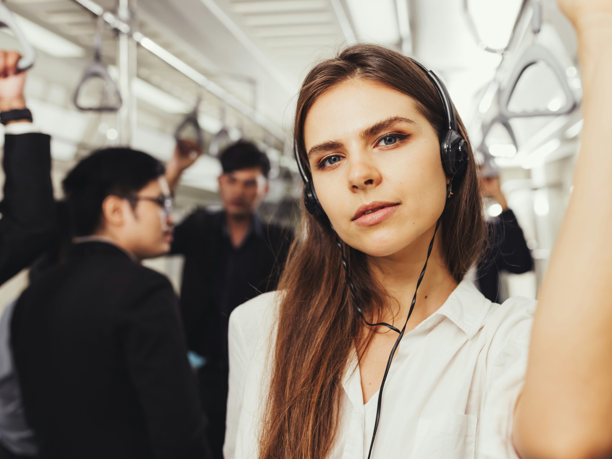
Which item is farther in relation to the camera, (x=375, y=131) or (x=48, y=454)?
(x=48, y=454)

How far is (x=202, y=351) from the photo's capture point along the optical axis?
294cm

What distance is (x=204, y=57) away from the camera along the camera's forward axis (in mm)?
3106

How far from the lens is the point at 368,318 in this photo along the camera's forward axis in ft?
4.08

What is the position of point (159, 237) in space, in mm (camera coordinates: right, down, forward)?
(-665, 35, 2111)

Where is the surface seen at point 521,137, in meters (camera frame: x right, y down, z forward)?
(2.19, -0.93, 4.64)

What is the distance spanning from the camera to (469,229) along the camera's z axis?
125 centimetres

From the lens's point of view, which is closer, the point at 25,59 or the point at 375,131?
the point at 375,131

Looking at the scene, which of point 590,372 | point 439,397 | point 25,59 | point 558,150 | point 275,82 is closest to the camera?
point 590,372

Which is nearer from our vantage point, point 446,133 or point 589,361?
point 589,361

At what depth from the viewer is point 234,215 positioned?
3.04 m

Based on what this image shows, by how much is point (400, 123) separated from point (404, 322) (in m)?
0.49

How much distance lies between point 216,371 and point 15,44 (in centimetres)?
226

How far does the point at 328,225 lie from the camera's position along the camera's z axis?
1.35 meters

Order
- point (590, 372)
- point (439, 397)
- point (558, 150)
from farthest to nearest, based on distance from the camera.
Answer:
1. point (558, 150)
2. point (439, 397)
3. point (590, 372)

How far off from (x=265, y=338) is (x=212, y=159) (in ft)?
13.5

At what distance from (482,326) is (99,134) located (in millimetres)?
3186

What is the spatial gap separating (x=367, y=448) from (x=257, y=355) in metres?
0.39

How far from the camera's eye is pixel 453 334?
1.06 meters

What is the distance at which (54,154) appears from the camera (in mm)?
3197

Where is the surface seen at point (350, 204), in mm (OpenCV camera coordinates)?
(99, -56, 1019)

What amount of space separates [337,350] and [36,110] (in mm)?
2833

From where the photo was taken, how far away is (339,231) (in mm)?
1074
